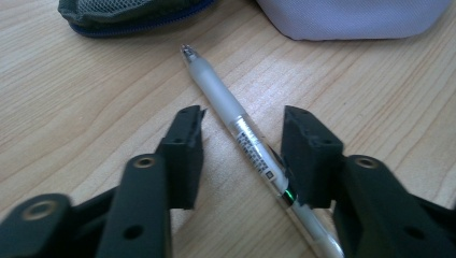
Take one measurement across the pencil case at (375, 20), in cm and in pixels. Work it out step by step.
True span ≈ 9.1 cm
Endpoints: (270, 20), (436, 20)
Span in pixels = 436 − 270 = 166 px
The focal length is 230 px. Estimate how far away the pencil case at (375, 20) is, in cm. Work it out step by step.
Depth = focal length × true span ÷ span in pixels = 230 × 9.1 ÷ 166 = 12.6 cm
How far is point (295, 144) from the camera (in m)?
0.084
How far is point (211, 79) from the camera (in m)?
0.116
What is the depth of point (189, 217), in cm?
10.0
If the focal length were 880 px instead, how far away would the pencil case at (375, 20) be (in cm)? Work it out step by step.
Depth = focal length × true span ÷ span in pixels = 880 × 9.1 ÷ 166 = 48.2 cm
